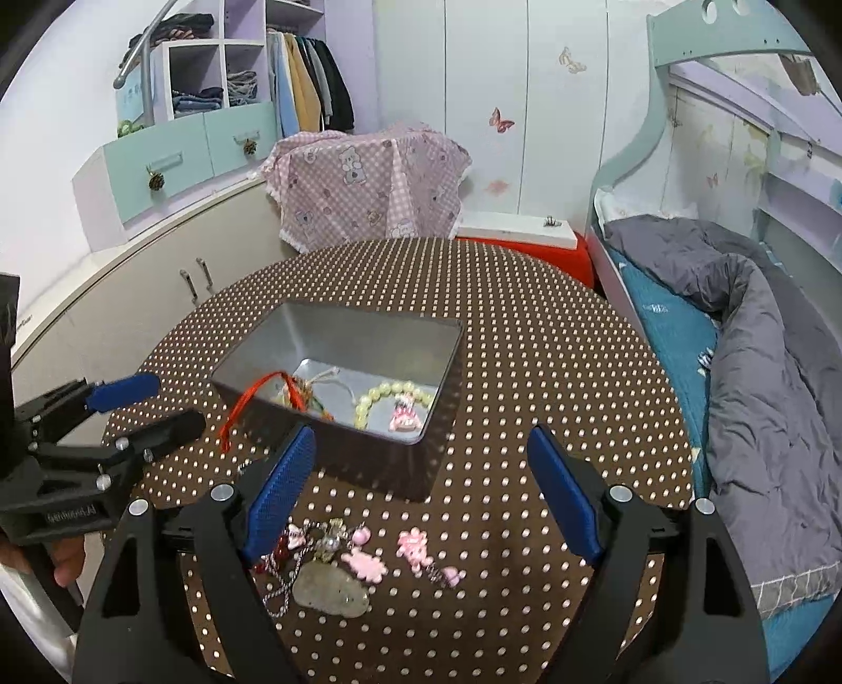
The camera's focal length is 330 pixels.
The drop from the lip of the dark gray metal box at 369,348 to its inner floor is 0.06 metres.
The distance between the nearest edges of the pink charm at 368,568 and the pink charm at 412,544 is 0.01 metres.
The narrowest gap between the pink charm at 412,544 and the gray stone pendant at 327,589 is 0.03 metres.
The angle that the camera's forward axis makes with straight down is 50°.
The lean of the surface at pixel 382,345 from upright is 1°.
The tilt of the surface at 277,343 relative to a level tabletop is 90°.
